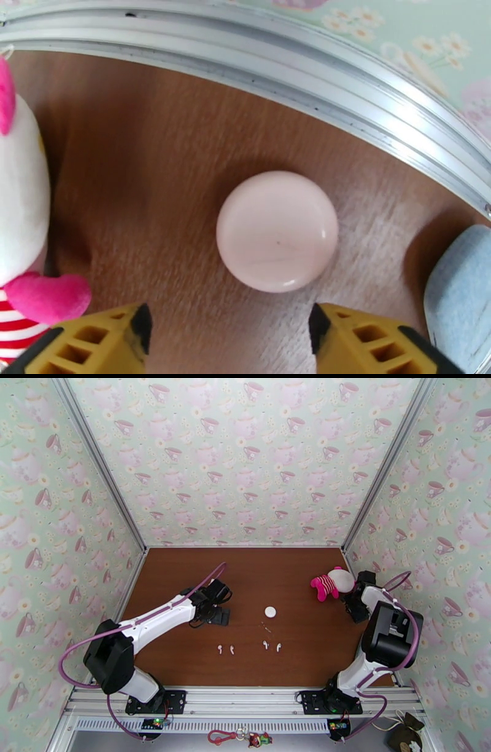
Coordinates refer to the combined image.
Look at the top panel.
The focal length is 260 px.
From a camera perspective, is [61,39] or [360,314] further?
[61,39]

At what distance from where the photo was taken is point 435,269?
0.092 m

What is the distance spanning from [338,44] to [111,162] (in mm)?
152

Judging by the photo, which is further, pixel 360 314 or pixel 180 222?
pixel 180 222

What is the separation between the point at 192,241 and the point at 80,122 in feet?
0.297

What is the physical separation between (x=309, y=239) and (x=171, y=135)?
75mm

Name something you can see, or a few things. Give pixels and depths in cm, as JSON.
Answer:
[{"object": "metal rail", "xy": [306, 80], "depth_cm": 11.8}, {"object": "pink round case", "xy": [278, 231], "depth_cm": 9.3}]

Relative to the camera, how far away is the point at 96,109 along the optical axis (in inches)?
4.67

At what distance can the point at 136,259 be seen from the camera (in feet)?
0.418

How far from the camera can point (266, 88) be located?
122 millimetres

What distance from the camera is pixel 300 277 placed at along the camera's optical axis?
0.303ft

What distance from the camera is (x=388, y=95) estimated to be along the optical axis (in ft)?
0.436

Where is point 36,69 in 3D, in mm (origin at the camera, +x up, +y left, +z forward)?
(84, 140, 121)

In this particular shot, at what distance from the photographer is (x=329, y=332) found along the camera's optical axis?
0.071 metres

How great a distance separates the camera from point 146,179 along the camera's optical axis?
12.0cm

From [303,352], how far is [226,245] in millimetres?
89

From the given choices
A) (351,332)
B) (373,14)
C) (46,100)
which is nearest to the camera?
(351,332)

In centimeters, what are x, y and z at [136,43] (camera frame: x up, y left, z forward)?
(8.5, 5.8, 12.5)
